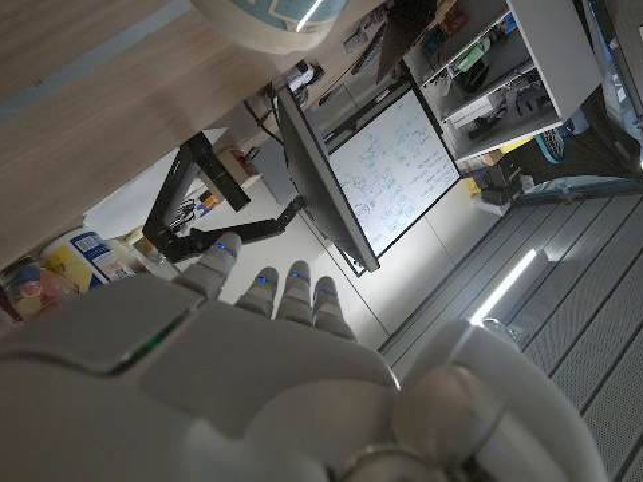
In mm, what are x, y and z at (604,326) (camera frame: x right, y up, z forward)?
(1438, -398, 1333)

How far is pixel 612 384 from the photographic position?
1127 mm

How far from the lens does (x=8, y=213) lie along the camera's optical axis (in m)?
0.360

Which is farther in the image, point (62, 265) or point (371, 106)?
point (371, 106)

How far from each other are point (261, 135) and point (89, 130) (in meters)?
0.824

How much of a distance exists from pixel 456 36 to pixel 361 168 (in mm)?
1027

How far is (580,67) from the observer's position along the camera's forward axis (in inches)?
61.28

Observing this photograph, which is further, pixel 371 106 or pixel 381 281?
pixel 381 281

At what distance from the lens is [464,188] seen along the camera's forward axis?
8.286 feet

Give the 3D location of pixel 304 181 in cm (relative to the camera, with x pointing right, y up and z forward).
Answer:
(-3.4, 12.9, 70.8)

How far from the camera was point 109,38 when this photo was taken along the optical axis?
249 millimetres

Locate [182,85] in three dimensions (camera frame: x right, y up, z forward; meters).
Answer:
(-0.156, 0.166, 0.367)

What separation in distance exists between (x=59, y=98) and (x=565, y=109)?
2140 millimetres

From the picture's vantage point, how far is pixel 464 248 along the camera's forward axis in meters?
2.539

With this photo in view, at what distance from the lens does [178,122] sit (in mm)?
436

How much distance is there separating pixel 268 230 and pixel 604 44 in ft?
7.102

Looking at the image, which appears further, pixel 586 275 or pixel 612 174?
pixel 612 174

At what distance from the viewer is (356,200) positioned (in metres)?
2.100

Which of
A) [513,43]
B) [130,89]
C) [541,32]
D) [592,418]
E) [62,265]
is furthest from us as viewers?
[513,43]

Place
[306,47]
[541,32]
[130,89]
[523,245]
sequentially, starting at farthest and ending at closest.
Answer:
[523,245], [541,32], [130,89], [306,47]

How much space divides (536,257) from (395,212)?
3.344 feet

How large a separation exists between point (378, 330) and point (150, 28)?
235.9 cm

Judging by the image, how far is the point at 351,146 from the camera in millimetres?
2071
